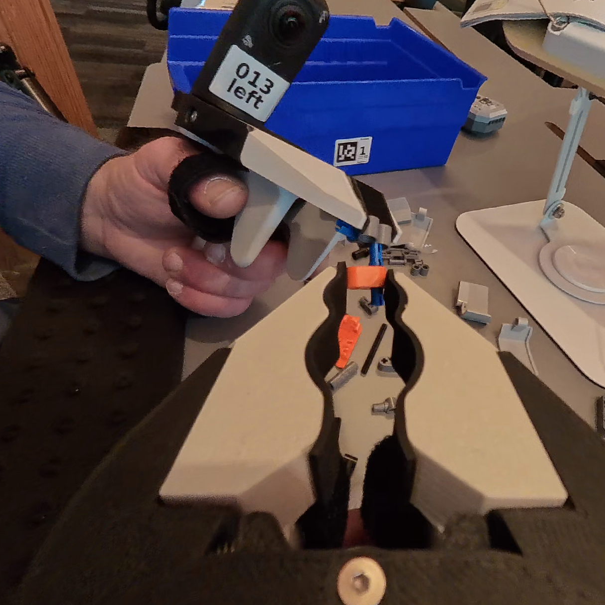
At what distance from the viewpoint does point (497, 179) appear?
1.489 ft

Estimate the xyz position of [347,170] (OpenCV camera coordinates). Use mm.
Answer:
(54, -144, 438)

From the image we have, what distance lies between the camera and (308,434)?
0.073 m

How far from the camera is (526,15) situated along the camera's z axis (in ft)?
0.897

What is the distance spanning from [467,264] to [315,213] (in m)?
0.202

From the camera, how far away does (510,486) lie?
6.0 cm

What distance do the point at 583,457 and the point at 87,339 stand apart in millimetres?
268

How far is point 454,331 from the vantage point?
0.311 feet

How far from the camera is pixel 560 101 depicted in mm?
647

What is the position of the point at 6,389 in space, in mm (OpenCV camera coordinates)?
(-154, 47, 243)

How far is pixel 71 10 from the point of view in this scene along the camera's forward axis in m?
3.466

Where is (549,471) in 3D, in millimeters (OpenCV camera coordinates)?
(42, 28, 61)

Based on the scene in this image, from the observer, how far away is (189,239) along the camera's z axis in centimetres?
26.0

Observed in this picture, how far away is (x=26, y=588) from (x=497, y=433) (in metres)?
0.073

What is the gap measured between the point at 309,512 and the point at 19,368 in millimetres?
180

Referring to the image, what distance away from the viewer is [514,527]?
0.055 metres
